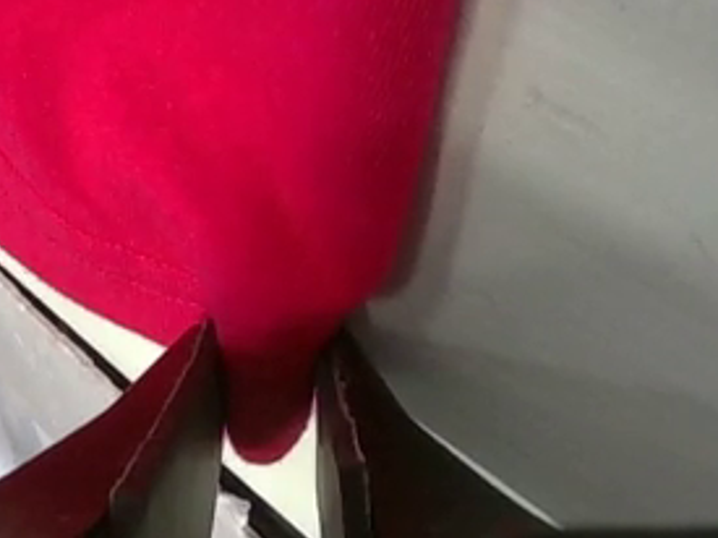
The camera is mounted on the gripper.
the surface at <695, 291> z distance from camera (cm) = 9
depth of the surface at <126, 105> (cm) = 13
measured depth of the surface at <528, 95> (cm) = 9
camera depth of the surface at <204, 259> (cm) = 13
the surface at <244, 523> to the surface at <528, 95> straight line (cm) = 15
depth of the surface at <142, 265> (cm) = 15
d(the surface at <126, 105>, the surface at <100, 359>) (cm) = 12
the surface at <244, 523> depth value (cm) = 22
